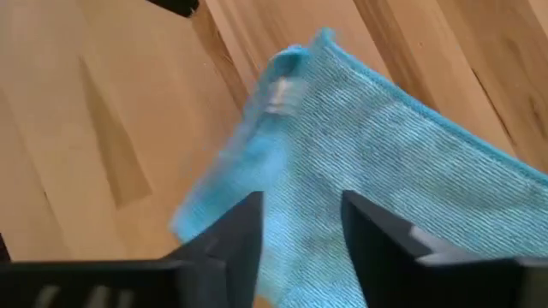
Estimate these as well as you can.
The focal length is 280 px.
Q: How far ahead of the fingertips is the pale label seen at (276,92), measured along the gripper's pointing direction, in centimetres?
A: About 8.4 cm.
Q: By how much, and which way, is the pale label seen at (276,92) off to the side of the gripper, in centimetres?
A: Left 1.1 cm.
Q: What's the tool-frame vertical offset between the gripper's line and the pale label seen at (276,92), in centimetres?
A: Up 3.1 cm.
